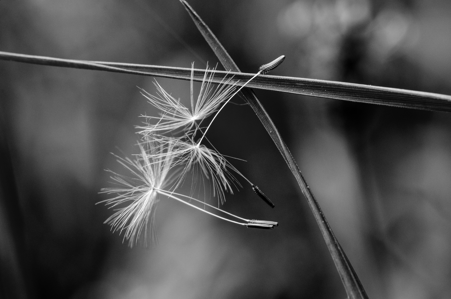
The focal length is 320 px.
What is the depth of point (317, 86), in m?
0.030
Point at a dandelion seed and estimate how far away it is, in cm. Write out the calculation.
Position in the image: (150, 192)
Edge pixels: (104, 188), (276, 223)
Size in the image = √((276 - 104)² + (223 - 188)²) = 176 px
Real size ≈ 2.1 cm
Depth = focal length × real size / size in the image = 320 × 2.1 / 176 = 3.8 cm
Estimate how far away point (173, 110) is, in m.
0.037
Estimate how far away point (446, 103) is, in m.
0.027
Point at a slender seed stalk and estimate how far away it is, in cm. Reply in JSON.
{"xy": [225, 104], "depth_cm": 3.1}
